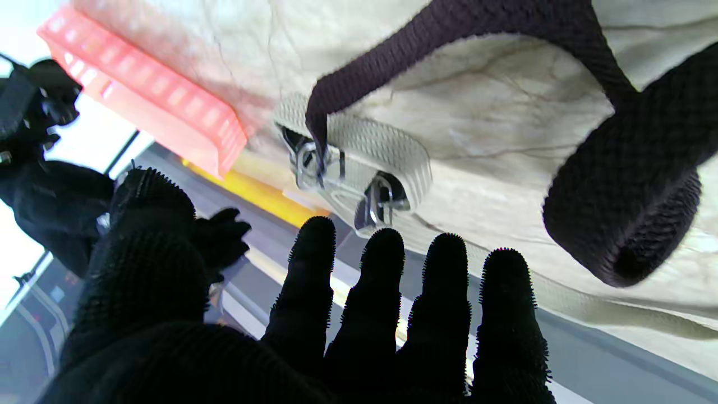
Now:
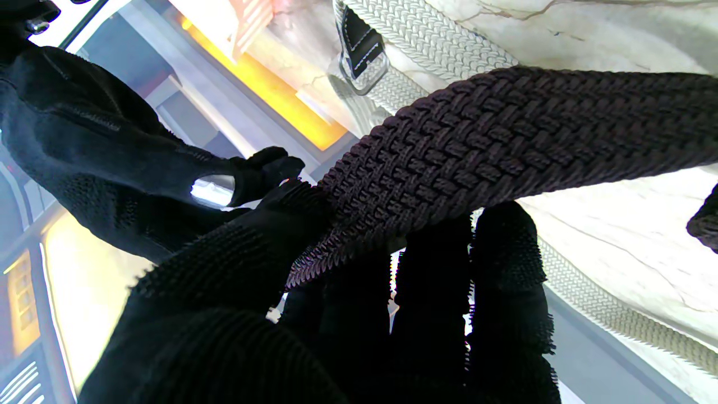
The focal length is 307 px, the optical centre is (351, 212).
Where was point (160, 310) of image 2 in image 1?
on the gripper
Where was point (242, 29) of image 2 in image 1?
[223, 154]
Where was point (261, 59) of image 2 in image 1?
[249, 173]
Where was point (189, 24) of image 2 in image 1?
[187, 162]
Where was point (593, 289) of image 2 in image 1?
[565, 291]
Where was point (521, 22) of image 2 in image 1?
[384, 107]
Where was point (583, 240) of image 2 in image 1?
[526, 247]
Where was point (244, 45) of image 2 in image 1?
[228, 164]
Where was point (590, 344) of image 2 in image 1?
[599, 352]
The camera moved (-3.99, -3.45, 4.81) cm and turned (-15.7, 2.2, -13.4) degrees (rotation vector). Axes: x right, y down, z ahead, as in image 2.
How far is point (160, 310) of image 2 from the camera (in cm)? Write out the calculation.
Match in image 1: it moves with the camera, so can't triangulate
Depth ≈ 5.6 cm
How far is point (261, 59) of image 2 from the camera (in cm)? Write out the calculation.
Match in image 1: (249, 173)
Lens distortion: small
Corrected for the turn = (249, 173) rotated by (15.7, -2.2, 13.4) degrees = (250, 54)
Disparity in x = 250 − 261 = -11 px
Pixels from centre = 250 − 351 = -101 px
Depth = (focal length × move right − pixels from centre × move ahead) / disparity = (307 × (-3.99) − (-101) × 4.81) / (-11) = (-1224.93 − (-485.81)) / (-11) = -739.12 / (-11) = 67.2 cm
